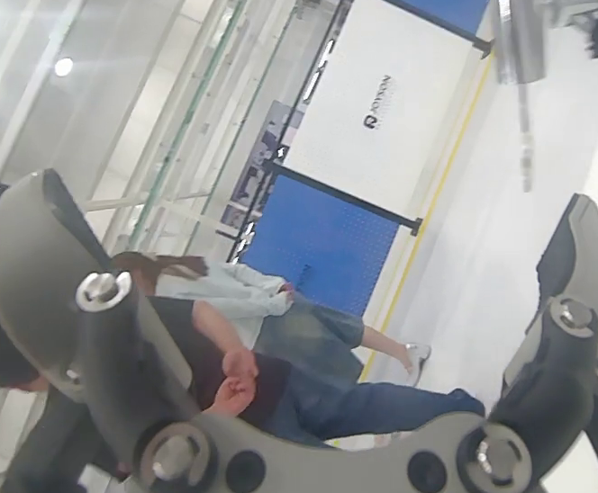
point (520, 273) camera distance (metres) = 1.71
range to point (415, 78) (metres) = 2.94
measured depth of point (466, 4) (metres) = 2.86
